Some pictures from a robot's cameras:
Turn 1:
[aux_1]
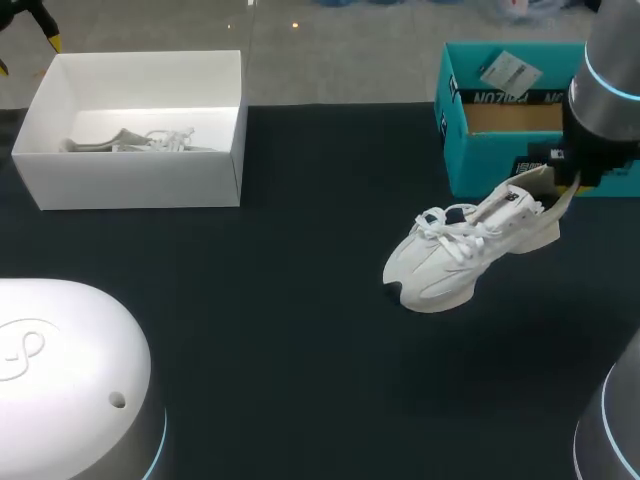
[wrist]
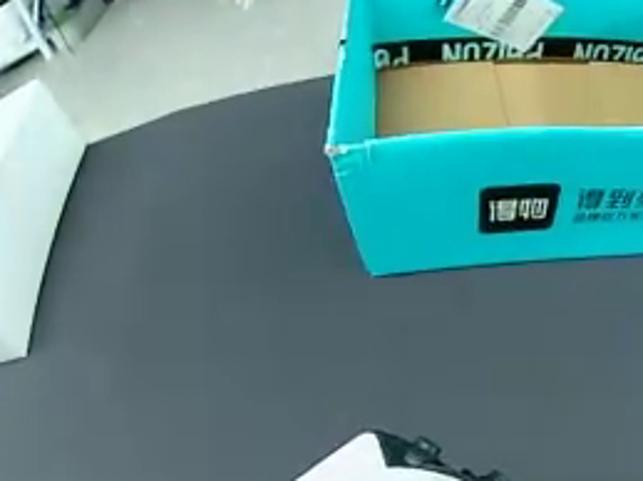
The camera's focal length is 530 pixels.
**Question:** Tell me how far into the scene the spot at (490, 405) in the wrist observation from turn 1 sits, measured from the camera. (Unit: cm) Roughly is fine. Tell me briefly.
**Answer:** Estimated at 36 cm.

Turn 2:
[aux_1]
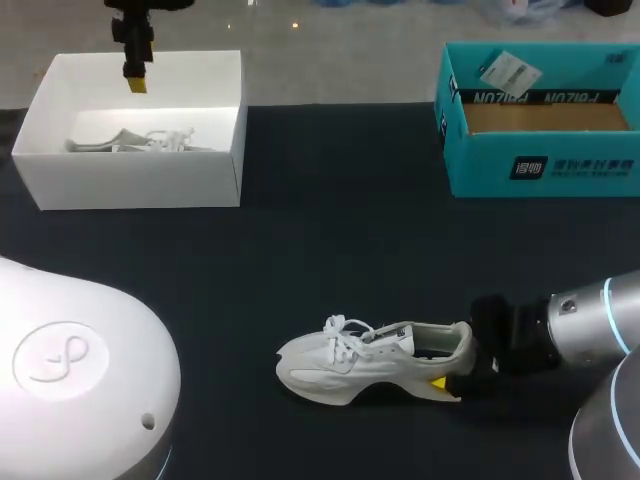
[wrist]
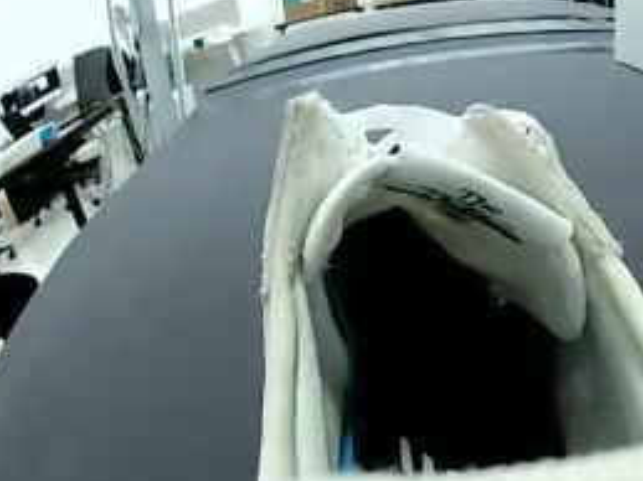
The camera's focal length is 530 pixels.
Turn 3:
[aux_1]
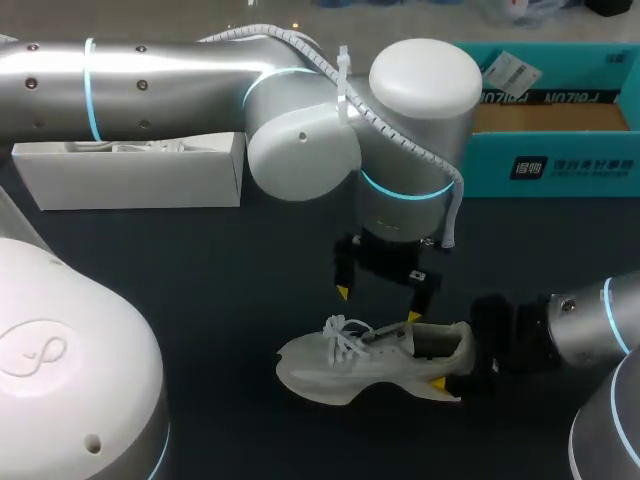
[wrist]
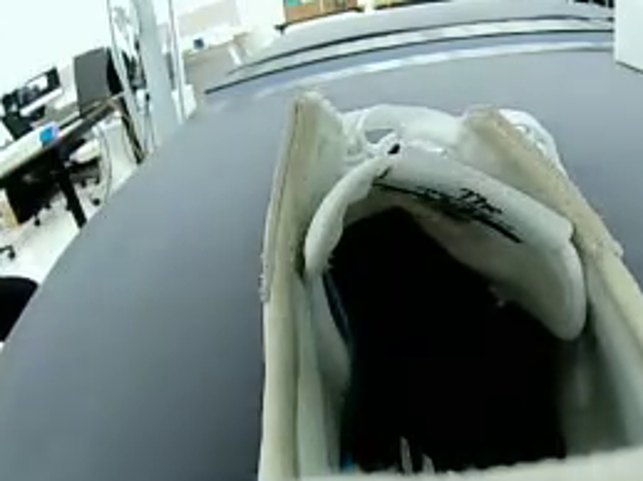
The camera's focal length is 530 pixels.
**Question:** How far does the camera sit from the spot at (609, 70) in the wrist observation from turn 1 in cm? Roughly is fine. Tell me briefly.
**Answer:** 54 cm from the camera.

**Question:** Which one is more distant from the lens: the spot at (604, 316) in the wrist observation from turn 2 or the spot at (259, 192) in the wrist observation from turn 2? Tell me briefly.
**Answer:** Looks like the spot at (259, 192) in the wrist observation from turn 2.

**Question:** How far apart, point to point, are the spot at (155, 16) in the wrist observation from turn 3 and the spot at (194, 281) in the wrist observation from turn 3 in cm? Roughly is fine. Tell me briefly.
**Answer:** I get 189 cm.

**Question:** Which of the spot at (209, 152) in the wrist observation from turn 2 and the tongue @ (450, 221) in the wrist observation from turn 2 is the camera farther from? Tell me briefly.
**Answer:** The spot at (209, 152) in the wrist observation from turn 2, it's more distant.

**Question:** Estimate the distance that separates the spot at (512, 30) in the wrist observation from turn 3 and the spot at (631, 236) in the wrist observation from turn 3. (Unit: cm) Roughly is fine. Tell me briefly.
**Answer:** Straight line: 104 cm.

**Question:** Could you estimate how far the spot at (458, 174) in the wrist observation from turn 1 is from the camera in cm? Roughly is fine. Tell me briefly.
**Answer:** I'd estimate 34 cm.

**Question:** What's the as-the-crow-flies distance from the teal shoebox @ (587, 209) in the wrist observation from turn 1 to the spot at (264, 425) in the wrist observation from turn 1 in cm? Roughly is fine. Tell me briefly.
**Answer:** Roughly 30 cm.

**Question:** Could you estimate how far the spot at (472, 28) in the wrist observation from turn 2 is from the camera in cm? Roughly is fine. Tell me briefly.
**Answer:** Roughly 124 cm.

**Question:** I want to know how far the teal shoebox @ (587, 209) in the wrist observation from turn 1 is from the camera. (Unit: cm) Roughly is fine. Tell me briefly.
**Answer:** About 35 cm.

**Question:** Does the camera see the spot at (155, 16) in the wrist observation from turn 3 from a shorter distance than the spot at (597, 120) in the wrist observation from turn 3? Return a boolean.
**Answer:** False

